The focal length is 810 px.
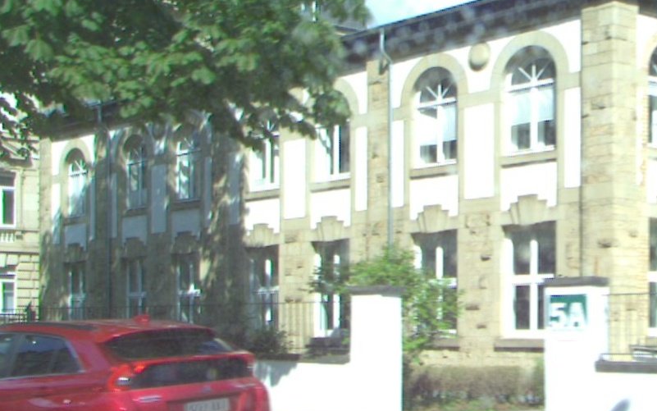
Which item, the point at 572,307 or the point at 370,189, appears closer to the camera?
the point at 572,307

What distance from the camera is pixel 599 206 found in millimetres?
15057

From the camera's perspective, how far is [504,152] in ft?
55.5

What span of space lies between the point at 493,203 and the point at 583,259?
247 cm

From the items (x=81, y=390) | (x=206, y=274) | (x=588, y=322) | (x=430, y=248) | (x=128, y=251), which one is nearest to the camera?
(x=81, y=390)

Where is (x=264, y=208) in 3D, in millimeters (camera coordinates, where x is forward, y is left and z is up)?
(21753, 1607, -110)

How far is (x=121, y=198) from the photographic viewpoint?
2604cm

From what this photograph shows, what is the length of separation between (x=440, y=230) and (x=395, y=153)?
217 centimetres

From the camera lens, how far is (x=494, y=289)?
16551 mm

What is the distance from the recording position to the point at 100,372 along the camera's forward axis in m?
6.70

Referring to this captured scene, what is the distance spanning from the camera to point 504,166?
16.8 meters

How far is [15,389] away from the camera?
725 cm

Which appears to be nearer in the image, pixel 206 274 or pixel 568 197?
pixel 568 197

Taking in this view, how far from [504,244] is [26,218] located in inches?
1041

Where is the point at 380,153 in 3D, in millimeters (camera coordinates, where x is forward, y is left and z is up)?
(18990, -1241, 1145)

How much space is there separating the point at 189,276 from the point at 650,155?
14137mm

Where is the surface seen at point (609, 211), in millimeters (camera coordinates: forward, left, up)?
(14902, -5334, -60)

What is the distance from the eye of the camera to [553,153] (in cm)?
1598

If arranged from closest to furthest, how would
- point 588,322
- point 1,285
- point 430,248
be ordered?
point 588,322 → point 430,248 → point 1,285

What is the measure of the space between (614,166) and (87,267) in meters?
18.8

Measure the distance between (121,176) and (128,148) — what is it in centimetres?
83

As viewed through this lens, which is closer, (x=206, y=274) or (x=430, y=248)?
(x=430, y=248)

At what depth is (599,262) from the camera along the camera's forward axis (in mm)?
14888
